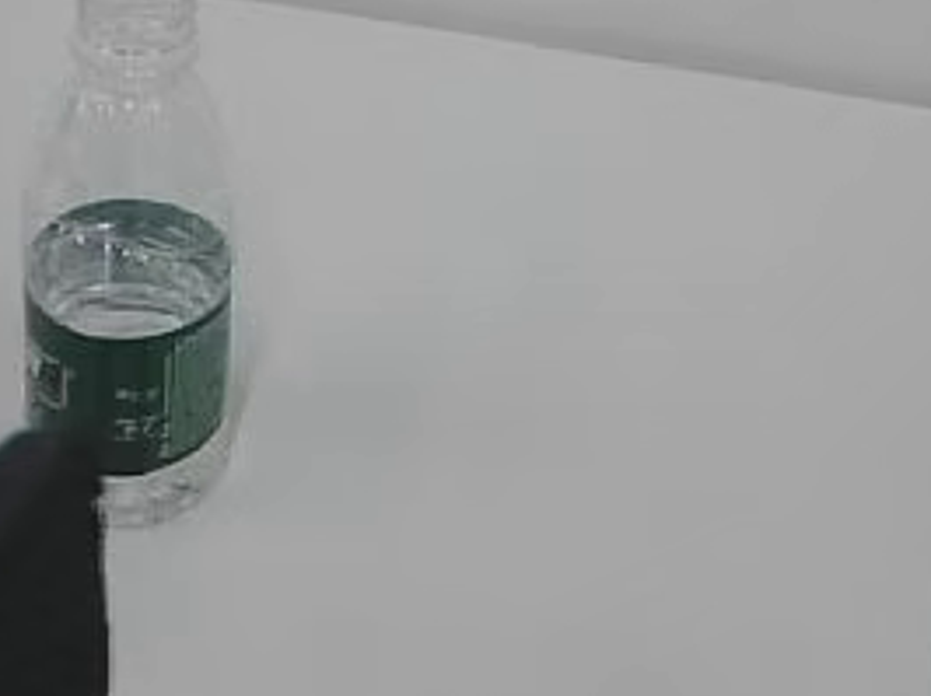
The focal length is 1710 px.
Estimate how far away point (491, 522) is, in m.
0.533
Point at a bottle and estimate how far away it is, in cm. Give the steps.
Position in the image: (127, 208)
Edge pixels: (26, 239), (229, 239)
Apparent span = 229 - 26 = 203 px
Actual span ≈ 5.4 cm
Distance from the camera = focal length × actual span / apparent span = 1710 × 5.4 / 203 = 45.5 cm
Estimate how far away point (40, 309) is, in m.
0.469
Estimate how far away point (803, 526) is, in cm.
54.9
